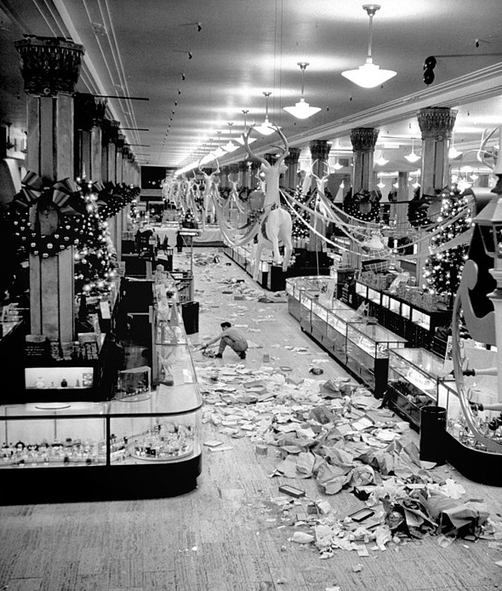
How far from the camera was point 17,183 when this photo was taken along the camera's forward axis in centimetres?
2042

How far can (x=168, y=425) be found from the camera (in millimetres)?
8205

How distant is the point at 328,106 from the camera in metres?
17.9

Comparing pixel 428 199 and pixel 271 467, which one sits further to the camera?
pixel 428 199

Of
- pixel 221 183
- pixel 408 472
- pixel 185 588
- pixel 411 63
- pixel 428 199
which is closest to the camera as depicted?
pixel 185 588

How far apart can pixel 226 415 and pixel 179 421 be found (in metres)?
2.82

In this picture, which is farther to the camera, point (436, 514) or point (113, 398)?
point (113, 398)

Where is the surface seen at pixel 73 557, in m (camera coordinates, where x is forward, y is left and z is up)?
(6.62, 1.61, -2.37)

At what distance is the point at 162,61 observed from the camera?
12.4m

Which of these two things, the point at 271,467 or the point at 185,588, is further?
the point at 271,467

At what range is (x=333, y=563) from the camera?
21.8 feet

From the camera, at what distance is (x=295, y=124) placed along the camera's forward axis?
2246cm

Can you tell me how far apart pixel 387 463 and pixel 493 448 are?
707cm

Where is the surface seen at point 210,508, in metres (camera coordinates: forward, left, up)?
(7.80, 0.43, -2.28)

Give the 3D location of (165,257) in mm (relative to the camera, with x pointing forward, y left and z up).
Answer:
(26436, 3098, 1372)

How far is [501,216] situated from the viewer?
5.64 ft

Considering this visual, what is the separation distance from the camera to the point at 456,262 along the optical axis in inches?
520

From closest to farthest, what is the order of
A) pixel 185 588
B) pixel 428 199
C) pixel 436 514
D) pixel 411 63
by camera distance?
pixel 185 588
pixel 436 514
pixel 411 63
pixel 428 199

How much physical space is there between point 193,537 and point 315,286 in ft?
41.9

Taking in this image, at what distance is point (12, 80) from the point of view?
12894mm

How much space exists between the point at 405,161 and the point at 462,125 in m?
5.62

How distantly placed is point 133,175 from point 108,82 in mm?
33304

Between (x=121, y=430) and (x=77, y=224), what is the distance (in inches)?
115
